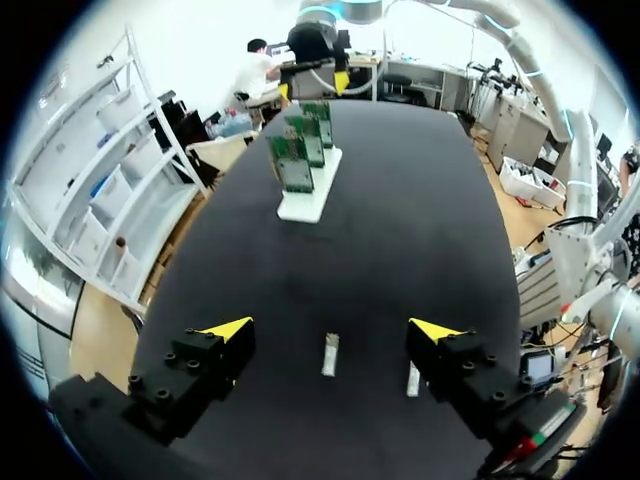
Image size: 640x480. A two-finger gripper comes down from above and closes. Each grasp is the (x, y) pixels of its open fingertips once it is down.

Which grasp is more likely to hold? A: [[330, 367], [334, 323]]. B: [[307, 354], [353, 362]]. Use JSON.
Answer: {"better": "B", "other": "finger_hits_object"}

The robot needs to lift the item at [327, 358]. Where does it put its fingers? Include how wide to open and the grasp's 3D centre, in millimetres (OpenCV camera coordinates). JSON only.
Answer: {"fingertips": [[316, 353], [345, 357]], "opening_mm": 38, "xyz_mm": [2, 144, 248]}

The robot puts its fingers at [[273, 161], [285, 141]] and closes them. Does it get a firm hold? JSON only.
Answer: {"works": true}

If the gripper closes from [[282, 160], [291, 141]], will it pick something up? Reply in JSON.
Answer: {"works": true}

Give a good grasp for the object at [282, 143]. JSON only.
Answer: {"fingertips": [[263, 154], [313, 149]]}

